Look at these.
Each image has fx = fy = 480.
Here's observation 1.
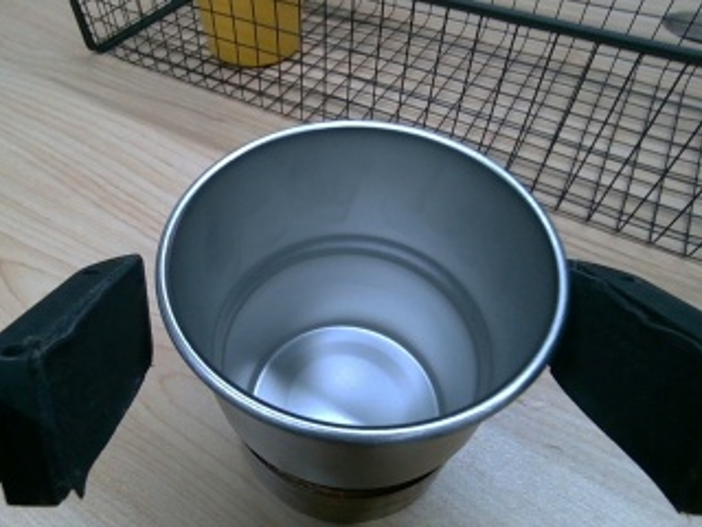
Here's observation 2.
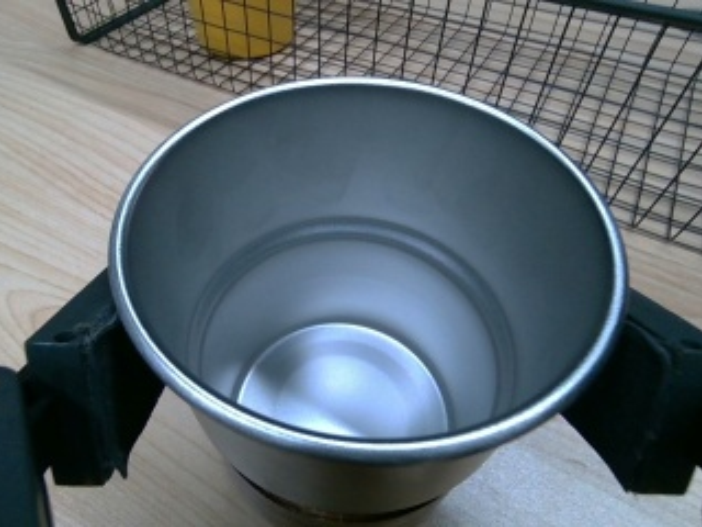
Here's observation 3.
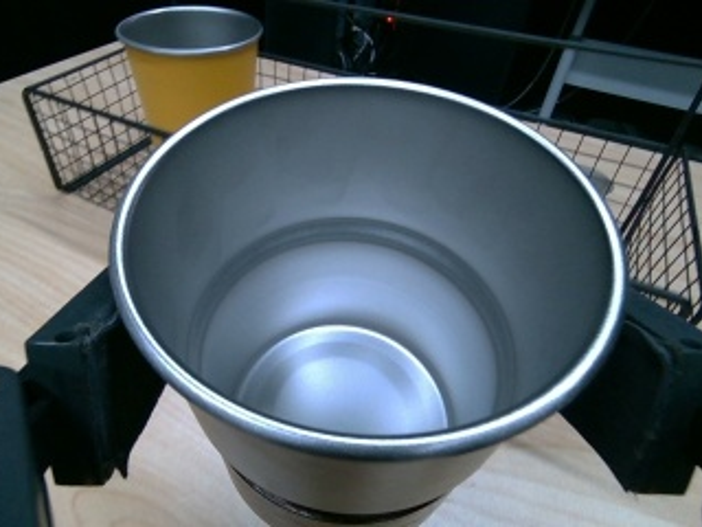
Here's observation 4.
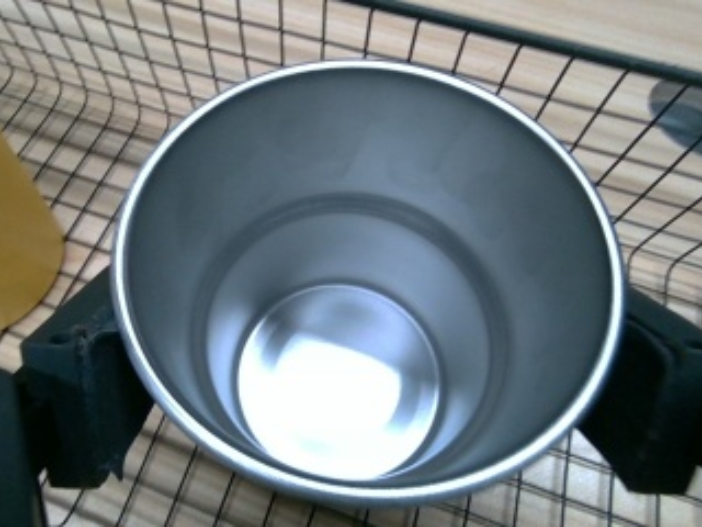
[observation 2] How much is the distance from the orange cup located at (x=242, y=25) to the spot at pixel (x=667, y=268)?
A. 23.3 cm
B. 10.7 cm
A
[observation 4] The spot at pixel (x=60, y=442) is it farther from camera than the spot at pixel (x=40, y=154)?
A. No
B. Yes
A
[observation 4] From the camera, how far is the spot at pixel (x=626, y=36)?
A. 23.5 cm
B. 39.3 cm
A
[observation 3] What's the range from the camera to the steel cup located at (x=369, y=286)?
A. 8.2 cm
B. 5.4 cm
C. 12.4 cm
C
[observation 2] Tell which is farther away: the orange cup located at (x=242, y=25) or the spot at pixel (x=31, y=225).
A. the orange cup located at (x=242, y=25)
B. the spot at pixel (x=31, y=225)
A
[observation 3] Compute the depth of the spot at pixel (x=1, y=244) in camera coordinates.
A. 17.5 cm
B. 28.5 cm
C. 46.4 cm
B
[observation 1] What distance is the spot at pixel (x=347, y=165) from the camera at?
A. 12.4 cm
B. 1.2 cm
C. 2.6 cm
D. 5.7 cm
A
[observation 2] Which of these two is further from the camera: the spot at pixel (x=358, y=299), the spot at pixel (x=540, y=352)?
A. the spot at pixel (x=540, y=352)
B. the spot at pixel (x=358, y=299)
B
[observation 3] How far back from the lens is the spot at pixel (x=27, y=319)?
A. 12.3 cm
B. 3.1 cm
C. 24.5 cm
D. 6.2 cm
C
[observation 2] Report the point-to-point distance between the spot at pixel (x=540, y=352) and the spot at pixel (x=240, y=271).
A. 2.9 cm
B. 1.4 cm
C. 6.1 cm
C
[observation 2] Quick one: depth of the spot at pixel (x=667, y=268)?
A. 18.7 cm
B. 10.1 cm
A
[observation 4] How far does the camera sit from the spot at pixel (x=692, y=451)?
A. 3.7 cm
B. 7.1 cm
B
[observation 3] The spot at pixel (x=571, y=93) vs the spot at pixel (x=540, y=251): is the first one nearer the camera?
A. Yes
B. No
B
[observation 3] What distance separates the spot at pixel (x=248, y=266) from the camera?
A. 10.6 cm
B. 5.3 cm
A
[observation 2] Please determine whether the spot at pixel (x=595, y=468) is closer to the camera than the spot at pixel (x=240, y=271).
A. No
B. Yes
A
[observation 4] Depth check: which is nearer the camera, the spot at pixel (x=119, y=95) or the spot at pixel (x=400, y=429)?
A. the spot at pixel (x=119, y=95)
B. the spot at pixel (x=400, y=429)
B
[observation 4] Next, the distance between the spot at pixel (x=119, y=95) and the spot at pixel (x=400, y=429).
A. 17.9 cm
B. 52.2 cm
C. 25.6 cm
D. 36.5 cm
A
